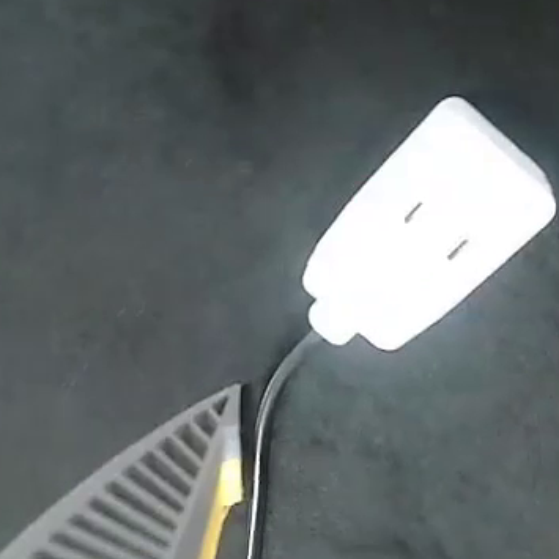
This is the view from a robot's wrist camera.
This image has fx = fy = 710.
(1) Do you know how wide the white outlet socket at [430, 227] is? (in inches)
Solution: About 1.3 inches, judging by the image.
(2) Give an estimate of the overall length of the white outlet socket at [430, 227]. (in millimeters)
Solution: It measures roughly 60 millimeters.
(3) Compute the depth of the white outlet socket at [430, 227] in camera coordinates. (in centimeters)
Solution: Close to 14.6 centimeters.
